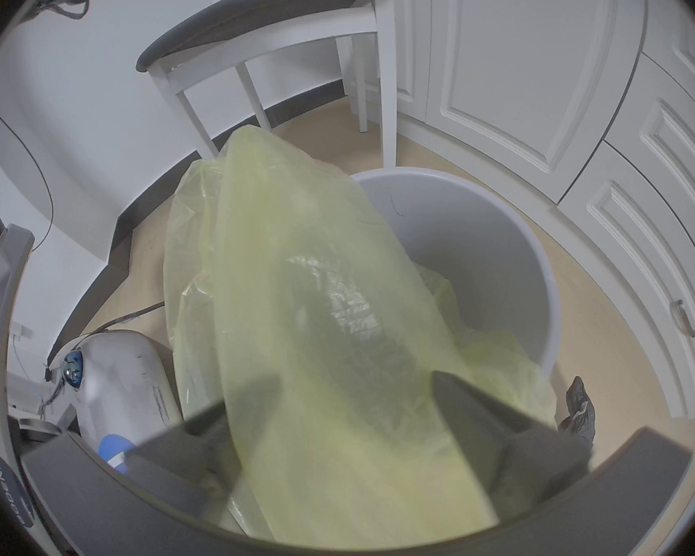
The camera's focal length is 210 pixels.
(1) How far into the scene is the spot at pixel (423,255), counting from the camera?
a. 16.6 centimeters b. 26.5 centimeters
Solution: b
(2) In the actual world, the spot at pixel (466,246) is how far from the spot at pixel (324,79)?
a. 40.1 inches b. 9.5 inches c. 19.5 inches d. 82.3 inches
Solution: a
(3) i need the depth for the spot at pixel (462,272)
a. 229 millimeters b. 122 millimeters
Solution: a
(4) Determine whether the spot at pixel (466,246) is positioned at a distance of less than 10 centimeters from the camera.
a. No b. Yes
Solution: a
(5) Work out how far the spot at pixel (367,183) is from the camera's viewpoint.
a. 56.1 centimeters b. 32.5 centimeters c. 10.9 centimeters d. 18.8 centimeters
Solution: d
